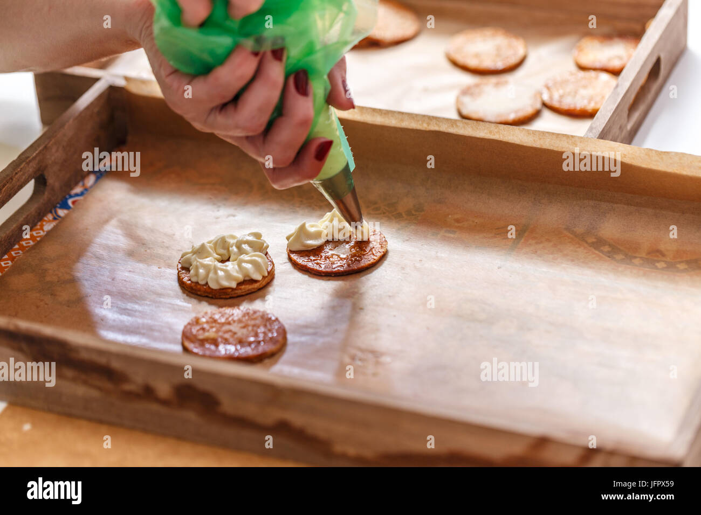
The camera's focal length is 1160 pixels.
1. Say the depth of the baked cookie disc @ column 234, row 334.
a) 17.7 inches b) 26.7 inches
b
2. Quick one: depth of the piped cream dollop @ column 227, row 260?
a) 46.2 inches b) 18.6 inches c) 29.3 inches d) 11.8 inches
c
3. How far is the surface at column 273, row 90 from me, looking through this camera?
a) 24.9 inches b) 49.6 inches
a
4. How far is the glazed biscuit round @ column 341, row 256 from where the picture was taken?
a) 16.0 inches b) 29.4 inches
b
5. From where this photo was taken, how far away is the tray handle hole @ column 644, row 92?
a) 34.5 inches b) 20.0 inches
a
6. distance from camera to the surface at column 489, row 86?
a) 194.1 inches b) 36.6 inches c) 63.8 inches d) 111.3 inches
b
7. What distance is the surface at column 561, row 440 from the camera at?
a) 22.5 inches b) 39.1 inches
a
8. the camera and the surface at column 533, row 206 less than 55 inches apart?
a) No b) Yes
b
